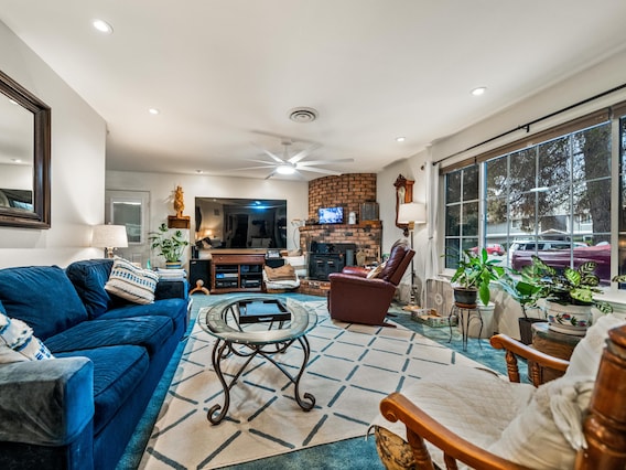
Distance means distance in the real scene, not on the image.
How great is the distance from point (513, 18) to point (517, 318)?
2518mm

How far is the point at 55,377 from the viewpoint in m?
0.88

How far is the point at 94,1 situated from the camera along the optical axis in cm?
155

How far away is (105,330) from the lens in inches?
67.6

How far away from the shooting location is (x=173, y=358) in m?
2.36

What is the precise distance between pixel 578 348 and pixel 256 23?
7.15ft

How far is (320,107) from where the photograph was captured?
2798 millimetres

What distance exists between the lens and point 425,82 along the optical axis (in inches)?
93.0

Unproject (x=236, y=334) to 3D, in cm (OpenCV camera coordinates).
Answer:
(-45, 58, 163)

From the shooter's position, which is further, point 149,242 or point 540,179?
point 149,242

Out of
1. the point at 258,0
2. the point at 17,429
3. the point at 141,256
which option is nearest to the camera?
the point at 17,429

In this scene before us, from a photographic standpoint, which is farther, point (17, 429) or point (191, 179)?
point (191, 179)

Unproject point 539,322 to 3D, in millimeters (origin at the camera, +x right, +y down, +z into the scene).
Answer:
(1820, 707, 2282)

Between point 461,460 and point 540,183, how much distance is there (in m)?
2.97

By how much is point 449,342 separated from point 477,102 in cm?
237

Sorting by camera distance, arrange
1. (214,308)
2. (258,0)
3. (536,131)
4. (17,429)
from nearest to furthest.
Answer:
(17,429) → (258,0) → (214,308) → (536,131)

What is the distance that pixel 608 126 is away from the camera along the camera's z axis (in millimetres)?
2204

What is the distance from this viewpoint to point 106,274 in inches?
96.6

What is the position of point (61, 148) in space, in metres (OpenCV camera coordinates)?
(-2.13, -0.73, 2.33)

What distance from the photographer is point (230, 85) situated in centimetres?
238

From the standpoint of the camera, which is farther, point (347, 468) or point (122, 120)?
point (122, 120)

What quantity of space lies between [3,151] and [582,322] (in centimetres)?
401

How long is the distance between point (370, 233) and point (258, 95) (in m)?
3.40
